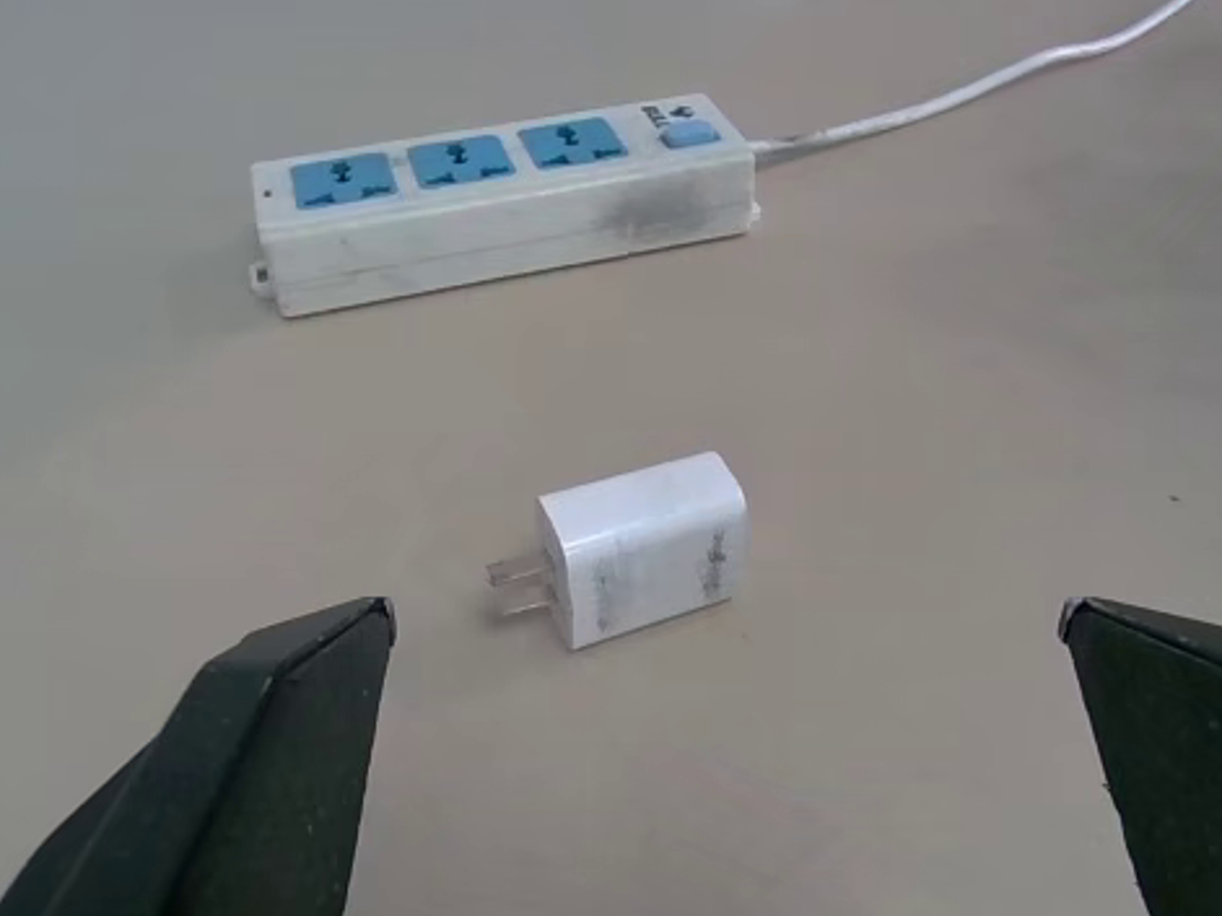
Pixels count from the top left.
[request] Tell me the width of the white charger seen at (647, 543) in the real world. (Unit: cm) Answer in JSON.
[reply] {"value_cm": 4}
